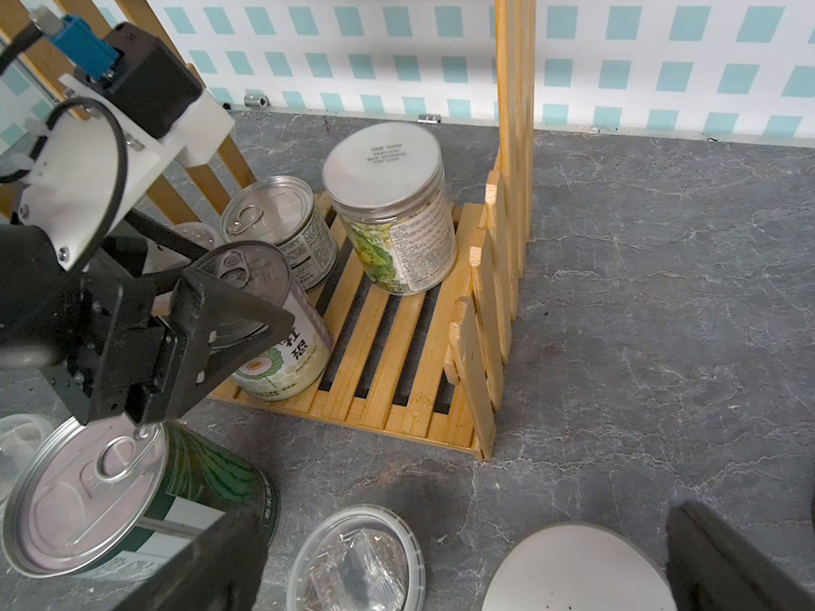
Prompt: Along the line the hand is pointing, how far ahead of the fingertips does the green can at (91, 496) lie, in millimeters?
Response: Around 79 millimeters forward.

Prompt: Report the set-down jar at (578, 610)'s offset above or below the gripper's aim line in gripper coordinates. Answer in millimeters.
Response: Move 96 millimeters down.

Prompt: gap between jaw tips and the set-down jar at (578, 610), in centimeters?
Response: My estimate: 11.4 centimeters.

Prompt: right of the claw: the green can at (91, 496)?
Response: No.

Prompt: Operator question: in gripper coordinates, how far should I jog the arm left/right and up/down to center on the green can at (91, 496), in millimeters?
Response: It's 178 millimeters left and 82 millimeters down.

